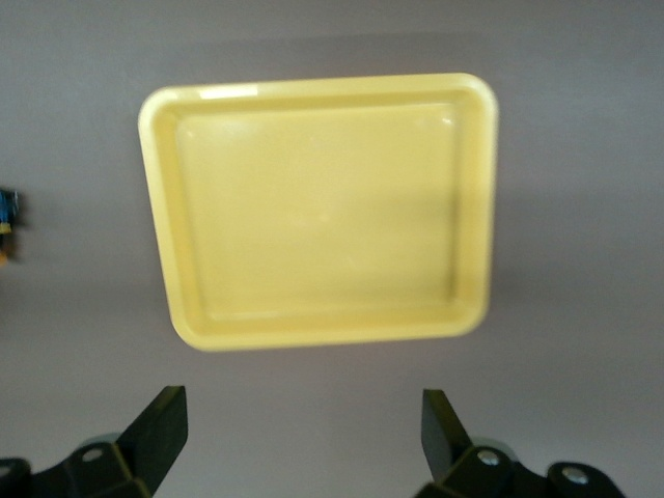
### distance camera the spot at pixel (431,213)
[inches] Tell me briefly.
Around 16.9 in.

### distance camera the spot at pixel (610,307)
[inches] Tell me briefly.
Around 18.2 in.

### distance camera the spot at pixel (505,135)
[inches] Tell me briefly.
Around 16.1 in.

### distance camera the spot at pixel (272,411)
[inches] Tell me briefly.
Around 19.2 in.

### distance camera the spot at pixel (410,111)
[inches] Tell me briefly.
Around 15.8 in.

